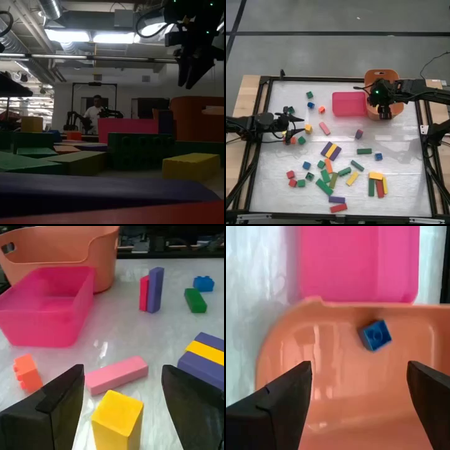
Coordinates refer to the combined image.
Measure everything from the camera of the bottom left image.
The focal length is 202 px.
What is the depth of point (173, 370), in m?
0.096
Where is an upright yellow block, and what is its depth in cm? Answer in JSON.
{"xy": [115, 416], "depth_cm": 13.7}
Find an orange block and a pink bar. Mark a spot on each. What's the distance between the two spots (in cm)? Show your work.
Orange block: at (28, 372), depth ≈ 22.6 cm
Pink bar: at (115, 374), depth ≈ 23.4 cm
Difference across the image ≈ 9.9 cm
Depth difference = 23.4 - 22.6 = 0.8 cm
Distance = sqrt(difference across the image^2 + depth difference^2) = sqrt(9.9^2 + 0.8^2) = 9.9 cm
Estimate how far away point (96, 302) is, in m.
0.413
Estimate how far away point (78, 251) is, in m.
0.544
